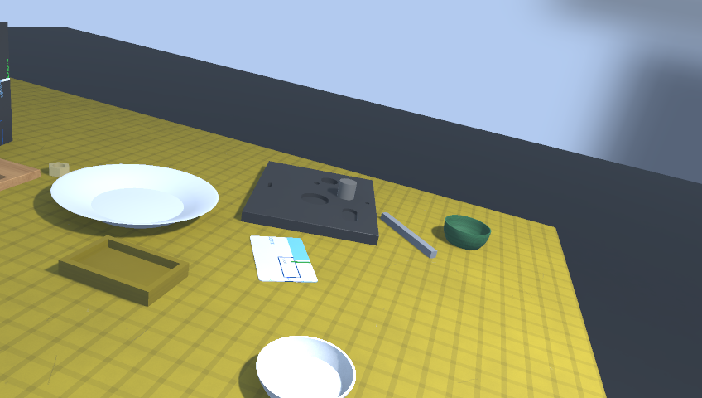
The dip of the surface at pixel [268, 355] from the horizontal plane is 64 degrees.
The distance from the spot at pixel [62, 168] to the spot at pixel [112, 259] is 20cm.
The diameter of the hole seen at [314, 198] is 4cm.
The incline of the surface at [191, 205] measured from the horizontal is 27 degrees.
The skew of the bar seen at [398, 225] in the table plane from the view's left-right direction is 60 degrees.
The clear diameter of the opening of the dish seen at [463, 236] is 5cm.
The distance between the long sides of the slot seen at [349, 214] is 2cm.
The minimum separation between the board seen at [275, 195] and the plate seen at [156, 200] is 3cm.
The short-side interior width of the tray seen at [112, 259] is 4cm.
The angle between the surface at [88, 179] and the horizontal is 26 degrees.
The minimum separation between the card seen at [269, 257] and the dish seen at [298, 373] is 10cm.
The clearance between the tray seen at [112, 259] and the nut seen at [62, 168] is 17cm.
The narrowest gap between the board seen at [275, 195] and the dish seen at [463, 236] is 8cm.
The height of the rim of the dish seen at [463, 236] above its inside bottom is 2cm.
